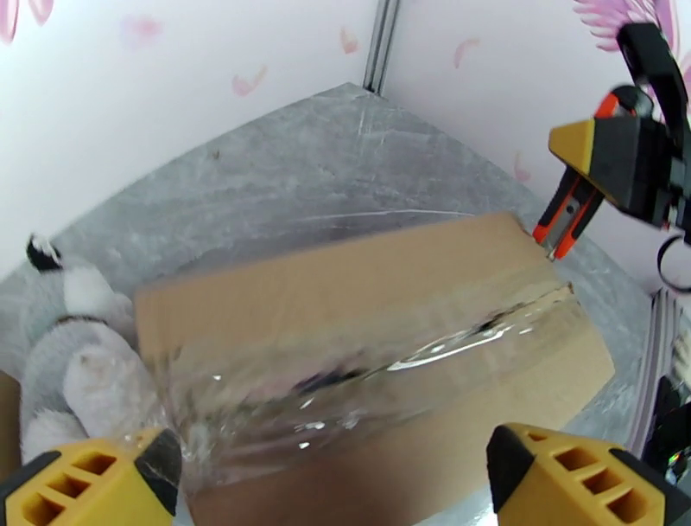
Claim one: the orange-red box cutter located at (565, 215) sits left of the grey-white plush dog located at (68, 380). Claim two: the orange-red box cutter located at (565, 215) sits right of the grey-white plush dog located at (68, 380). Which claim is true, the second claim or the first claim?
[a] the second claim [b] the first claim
a
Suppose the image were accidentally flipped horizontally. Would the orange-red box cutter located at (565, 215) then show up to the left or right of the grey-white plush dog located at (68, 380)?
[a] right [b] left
b
